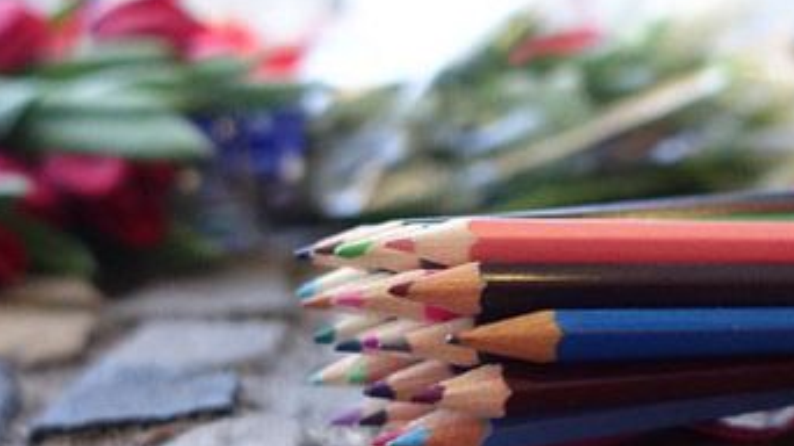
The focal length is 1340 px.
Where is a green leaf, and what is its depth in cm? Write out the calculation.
Location: (114, 133)
Edge pixels: (22, 126), (210, 145)
Size in the image = √((210 - 22)² + (145 - 126)²) = 189 px
Real size ≈ 6.2 cm
Depth = focal length × real size / size in the image = 1340 × 6.2 / 189 = 44.0 cm
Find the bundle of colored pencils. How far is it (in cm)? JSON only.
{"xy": [734, 310], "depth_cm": 24.7}
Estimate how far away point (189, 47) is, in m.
0.52
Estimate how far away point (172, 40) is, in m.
0.51
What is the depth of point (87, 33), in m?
0.53
